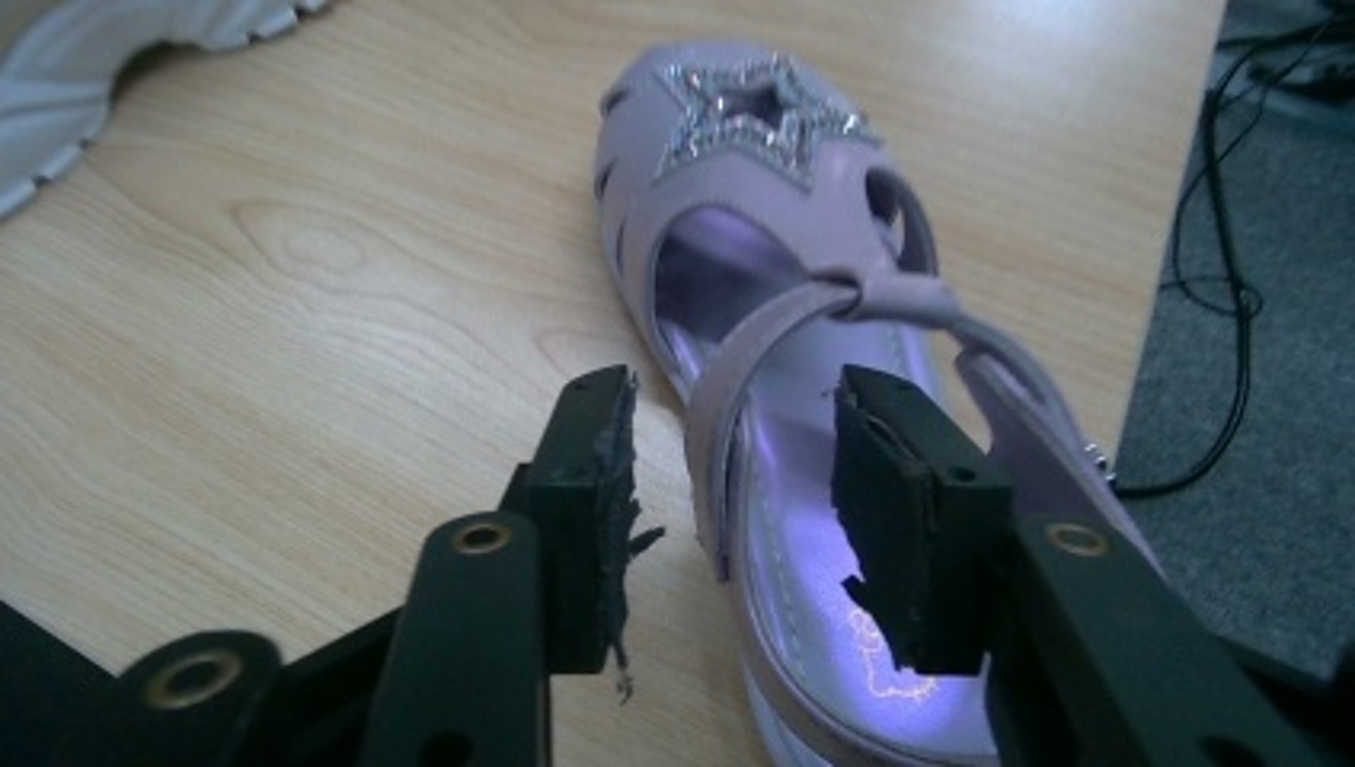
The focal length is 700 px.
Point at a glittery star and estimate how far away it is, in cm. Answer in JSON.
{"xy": [755, 113], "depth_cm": 14.2}
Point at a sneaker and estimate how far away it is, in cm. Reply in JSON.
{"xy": [68, 39], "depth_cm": 18.8}
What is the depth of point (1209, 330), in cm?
85.3
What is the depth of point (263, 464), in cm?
16.1
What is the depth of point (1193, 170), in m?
0.956
